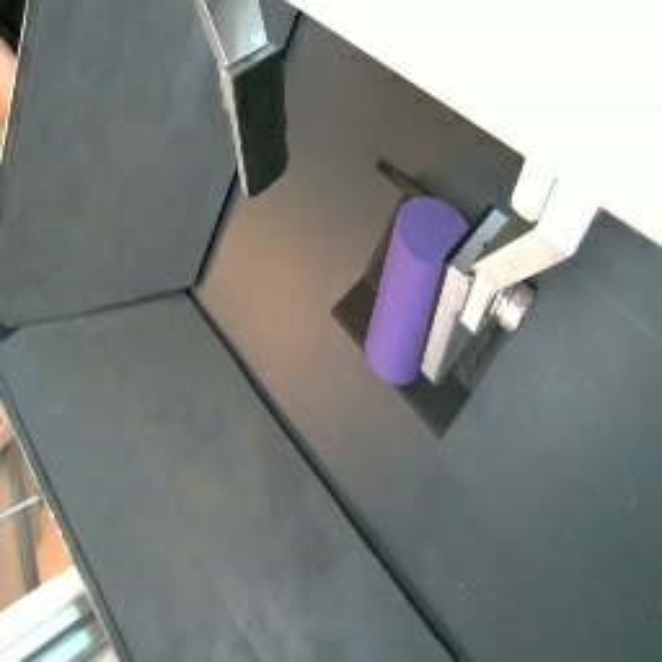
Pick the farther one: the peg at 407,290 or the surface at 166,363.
surface at 166,363
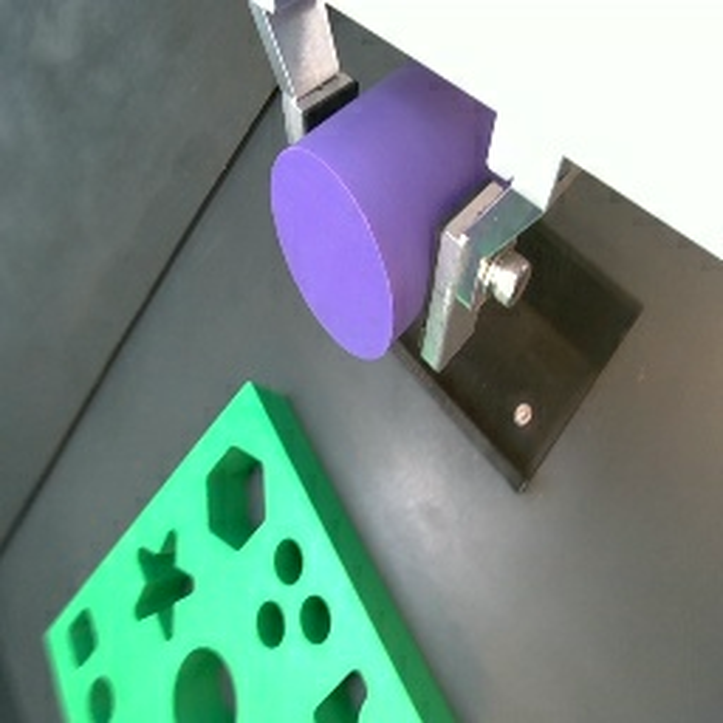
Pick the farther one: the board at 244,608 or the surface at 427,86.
board at 244,608
